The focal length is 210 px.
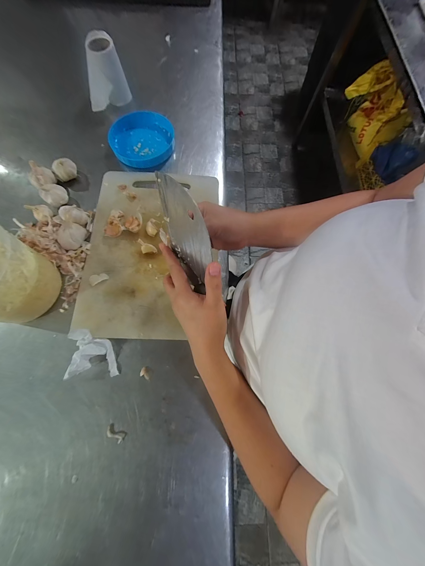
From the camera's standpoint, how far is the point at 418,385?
113 mm

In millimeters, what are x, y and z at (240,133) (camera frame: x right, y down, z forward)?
(230, -1234, 1771)

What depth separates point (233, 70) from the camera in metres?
2.028

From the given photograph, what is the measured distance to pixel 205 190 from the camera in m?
0.470

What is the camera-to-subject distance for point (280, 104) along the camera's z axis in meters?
1.911

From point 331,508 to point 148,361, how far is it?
0.918 ft

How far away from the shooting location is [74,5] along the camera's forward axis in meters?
0.671

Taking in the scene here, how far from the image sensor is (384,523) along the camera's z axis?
0.106 metres

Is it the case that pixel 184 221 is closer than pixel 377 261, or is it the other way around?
pixel 377 261

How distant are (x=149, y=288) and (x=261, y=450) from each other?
0.285 meters

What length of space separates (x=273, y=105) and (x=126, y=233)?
7.319 feet

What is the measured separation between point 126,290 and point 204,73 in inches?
24.95

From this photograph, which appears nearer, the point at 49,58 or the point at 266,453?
the point at 266,453

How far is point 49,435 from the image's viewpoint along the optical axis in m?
0.326

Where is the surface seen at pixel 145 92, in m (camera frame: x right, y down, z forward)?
(-0.182, -0.514, 0.578)

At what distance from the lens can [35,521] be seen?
296mm

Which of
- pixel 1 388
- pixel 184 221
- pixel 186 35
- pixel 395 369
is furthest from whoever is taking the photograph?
pixel 186 35

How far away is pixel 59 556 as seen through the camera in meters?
0.288

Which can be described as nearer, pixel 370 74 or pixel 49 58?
pixel 49 58

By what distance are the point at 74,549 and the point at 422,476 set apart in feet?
1.435

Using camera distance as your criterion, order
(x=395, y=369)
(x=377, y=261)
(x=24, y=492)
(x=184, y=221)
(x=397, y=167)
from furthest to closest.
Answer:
1. (x=397, y=167)
2. (x=24, y=492)
3. (x=184, y=221)
4. (x=377, y=261)
5. (x=395, y=369)

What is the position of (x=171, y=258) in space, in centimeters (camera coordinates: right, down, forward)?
(-5.4, -3.2, 27.9)

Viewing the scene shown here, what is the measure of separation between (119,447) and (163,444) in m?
0.065
